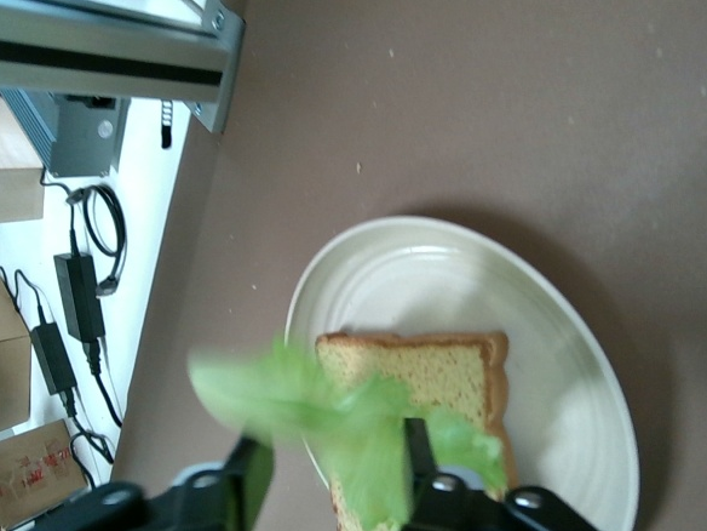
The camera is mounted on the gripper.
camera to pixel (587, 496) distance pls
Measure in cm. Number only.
19.0
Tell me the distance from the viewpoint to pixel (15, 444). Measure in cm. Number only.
78.0
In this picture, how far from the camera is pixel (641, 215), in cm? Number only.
17.3
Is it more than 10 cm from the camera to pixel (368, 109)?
yes
